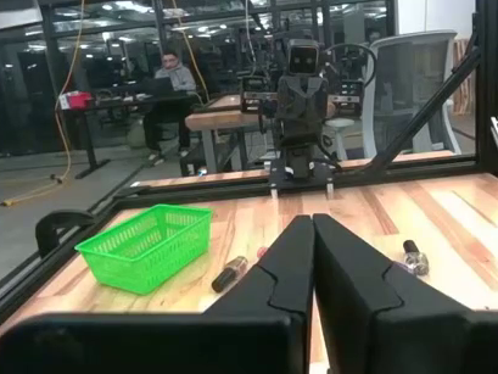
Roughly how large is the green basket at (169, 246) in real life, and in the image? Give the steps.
Actual size ≈ 16.1 cm
Opposite edges: (95, 277), (210, 220)
Apparent size = √((210 - 95)² + (277 - 220)²) = 128 px
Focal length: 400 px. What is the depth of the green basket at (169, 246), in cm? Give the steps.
Distance from the camera = focal length · actual size / apparent size = 400 · 16.1 / 128 = 50.3 cm
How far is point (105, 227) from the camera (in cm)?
70.0
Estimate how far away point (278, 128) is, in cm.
73.8
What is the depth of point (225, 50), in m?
4.00
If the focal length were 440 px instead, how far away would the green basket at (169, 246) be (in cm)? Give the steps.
Distance from the camera = focal length · actual size / apparent size = 440 · 16.1 / 128 = 55.3 cm
